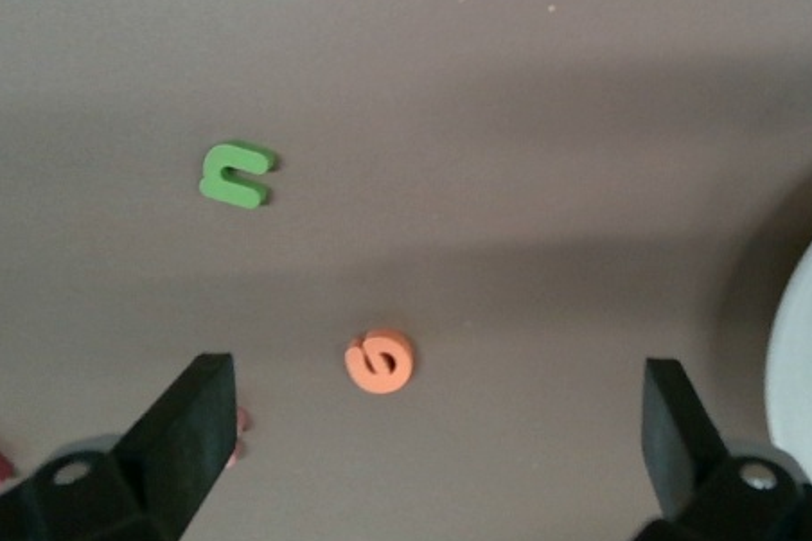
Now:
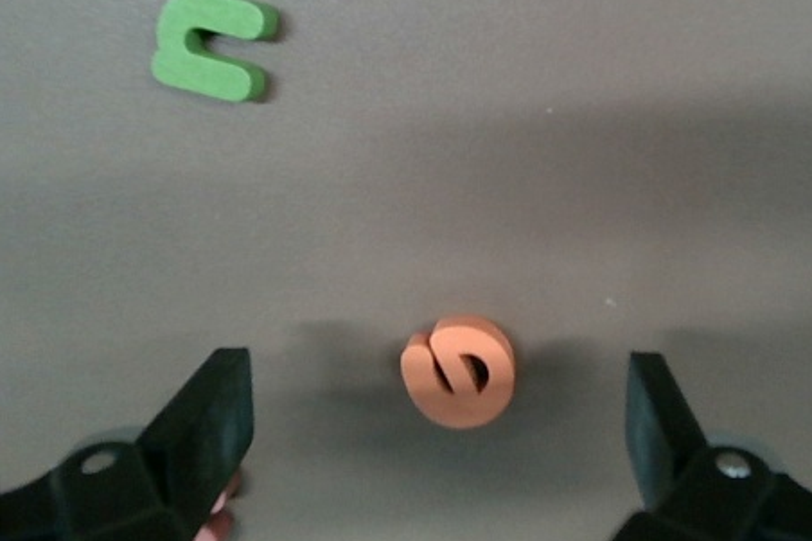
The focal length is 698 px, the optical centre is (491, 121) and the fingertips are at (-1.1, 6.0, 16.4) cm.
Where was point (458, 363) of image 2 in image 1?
[379, 357]
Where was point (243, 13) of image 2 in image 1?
[255, 160]
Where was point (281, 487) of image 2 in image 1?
[272, 425]
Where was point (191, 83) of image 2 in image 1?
[223, 197]
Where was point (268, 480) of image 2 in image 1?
[264, 421]
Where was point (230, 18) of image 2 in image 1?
[248, 162]
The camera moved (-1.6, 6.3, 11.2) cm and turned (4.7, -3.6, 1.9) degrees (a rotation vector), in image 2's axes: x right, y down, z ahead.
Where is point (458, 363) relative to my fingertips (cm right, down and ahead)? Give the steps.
In image 1: (379, 357)
Lens distortion: small
With the camera's turn undone = (379, 357) rotated by (-4.7, 3.6, -1.9) degrees = (430, 424)
Parallax in y = 424 - 363 = 61 px
Pixels from centre = 424 - 121 = 303 px
Depth = (focal length * move down - pixels from centre * move ahead) / parallax = (698 * 6.3 - 303 * 11.2) / 61 = (4397.4 - 3393.6) / 61 = 1003.8 / 61 = 16.5 cm
Right of the camera = (x - centre x) * depth / focal length = (458 - 491) * 16.5 / 698 = -0.8 cm
Down from the camera = (y - centre y) * depth / focal length = (363 - 121) * 16.5 / 698 = 5.7 cm
From the fingertips = (right, down, depth) - fingertips = (-0.8, 5.7, 16.5) - (-1.1, 6.0, 16.4) = (0.3, -0.3, 0.1) cm
If I closed now, would that point be between the fingertips? yes
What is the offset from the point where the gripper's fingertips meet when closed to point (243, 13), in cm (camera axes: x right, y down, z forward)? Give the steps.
In image 1: (255, 160)
Lens distortion: small
With the camera's turn undone = (255, 160) rotated by (-4.7, 3.6, -1.9) degrees = (304, 224)
Parallax in y = 224 - 13 = 211 px
Pixels from centre = 224 - 121 = 103 px
Depth = (focal length * move down - pixels from centre * move ahead) / parallax = (698 * 6.3 - 103 * 11.2) / 211 = (4397.4 - 1153.6) / 211 = 3243.8 / 211 = 15.4 cm
Right of the camera = (x - centre x) * depth / focal length = (243 - 491) * 15.4 / 698 = -5.5 cm
Down from the camera = (y - centre y) * depth / focal length = (13 - 121) * 15.4 / 698 = -2.4 cm
From the fingertips = (right, down, depth) - fingertips = (-5.5, -2.4, 15.4) - (-1.1, 6.0, 16.4) = (-4.4, -8.4, -1.0) cm
If I closed now, would that point be between the fingertips? no
